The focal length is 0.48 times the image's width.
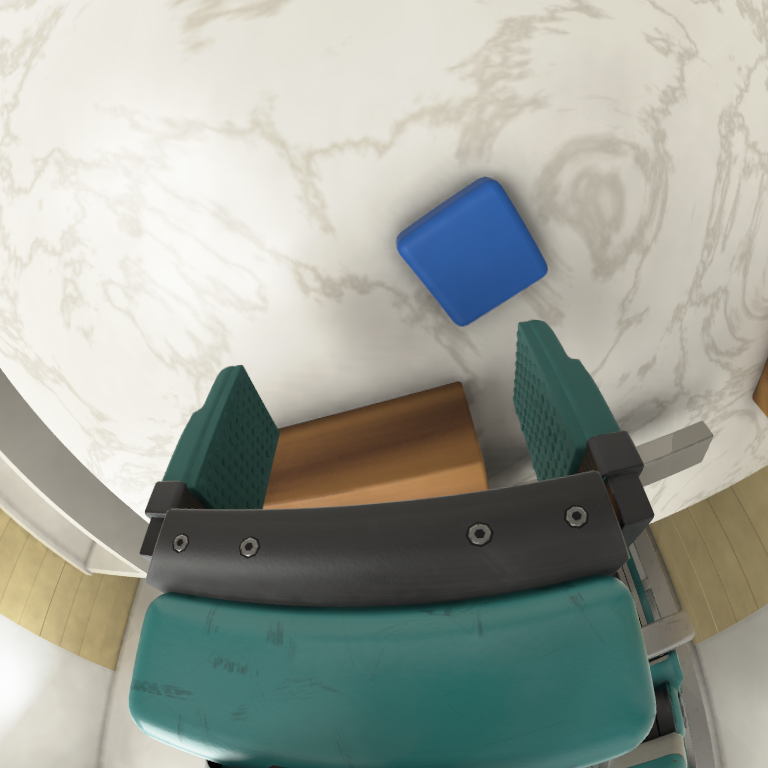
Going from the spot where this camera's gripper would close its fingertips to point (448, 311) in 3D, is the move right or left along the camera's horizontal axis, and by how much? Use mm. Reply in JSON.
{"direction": "right", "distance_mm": 28}

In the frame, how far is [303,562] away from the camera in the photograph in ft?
0.197

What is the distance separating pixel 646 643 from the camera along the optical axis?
0.304 metres

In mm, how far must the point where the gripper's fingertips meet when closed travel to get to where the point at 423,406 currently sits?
66

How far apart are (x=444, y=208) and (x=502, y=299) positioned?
0.046 metres

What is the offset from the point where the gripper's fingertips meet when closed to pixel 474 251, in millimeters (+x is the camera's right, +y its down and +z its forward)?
(36, -52, 5)

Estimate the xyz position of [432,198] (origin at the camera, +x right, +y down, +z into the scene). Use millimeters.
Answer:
(20, -77, 140)

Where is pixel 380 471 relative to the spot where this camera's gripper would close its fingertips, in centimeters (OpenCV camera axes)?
(-0.2, 4.1, 3.7)

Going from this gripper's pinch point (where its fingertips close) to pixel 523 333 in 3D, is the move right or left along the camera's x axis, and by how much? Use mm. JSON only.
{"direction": "right", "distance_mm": 43}

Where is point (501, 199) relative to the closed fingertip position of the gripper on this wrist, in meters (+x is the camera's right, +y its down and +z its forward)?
(0.045, -0.070, -0.008)

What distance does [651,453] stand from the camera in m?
0.185

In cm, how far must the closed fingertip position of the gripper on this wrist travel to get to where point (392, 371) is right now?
6.5

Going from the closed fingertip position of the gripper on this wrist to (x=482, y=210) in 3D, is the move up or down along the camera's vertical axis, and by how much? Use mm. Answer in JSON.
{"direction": "up", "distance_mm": 66}

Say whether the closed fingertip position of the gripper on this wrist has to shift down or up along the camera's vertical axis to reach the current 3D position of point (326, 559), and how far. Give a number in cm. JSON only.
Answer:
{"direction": "down", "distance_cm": 3.1}

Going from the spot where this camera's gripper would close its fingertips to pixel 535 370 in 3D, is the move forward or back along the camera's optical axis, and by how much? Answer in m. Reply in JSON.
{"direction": "back", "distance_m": 0.032}

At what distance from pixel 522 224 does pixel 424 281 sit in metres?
0.047

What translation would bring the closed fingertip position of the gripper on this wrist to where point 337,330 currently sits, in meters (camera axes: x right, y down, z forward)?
(-0.023, -0.026, 0.048)

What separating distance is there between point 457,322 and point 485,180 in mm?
62

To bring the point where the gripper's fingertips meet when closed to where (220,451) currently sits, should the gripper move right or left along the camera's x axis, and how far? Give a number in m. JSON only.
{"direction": "left", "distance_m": 0.049}

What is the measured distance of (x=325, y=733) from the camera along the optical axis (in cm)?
3.6
